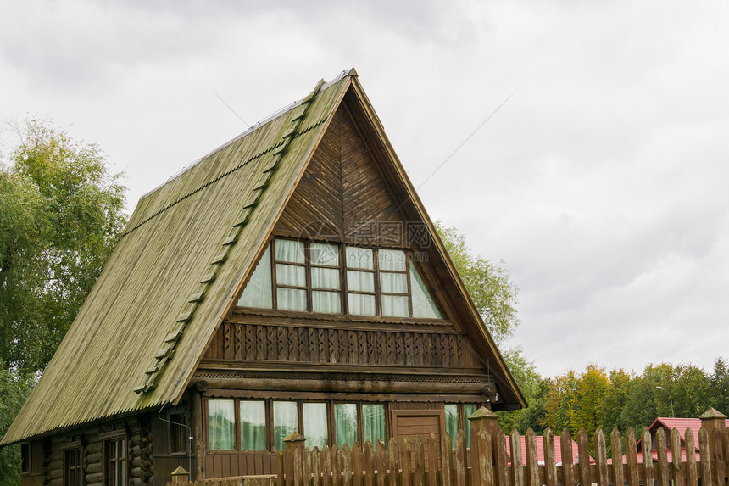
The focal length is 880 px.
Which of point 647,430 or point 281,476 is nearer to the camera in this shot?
point 647,430

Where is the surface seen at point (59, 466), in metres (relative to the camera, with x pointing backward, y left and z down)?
(-21.03, 7.31, 5.37)

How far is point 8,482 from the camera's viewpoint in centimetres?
2716

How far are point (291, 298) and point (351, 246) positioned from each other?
5.75ft

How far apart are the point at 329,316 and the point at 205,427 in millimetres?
3275

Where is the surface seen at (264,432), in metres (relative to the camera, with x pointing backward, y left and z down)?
(-15.38, 1.76, 3.33)

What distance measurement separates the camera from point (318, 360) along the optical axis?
53.6ft

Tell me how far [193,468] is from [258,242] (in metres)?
3.91

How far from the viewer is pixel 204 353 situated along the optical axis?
1433cm

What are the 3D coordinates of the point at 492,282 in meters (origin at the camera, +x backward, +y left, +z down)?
(-46.75, -6.80, 2.12)

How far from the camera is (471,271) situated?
46.6 meters

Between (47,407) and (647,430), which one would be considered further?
(47,407)

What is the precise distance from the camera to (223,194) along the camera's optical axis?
64.4ft

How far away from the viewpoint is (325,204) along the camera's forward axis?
1709cm

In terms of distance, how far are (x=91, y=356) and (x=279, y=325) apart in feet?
20.4

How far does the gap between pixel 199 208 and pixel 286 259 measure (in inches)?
194

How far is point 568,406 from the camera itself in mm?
78875

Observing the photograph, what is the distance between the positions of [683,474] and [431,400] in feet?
34.6

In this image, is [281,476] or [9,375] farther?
[9,375]

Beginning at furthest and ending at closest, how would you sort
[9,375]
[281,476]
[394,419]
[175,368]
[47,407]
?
[9,375] > [47,407] > [394,419] > [175,368] > [281,476]

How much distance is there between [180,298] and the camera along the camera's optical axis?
1688 cm

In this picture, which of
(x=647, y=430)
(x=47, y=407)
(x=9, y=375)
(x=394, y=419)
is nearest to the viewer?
(x=647, y=430)

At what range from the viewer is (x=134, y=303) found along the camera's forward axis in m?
20.0
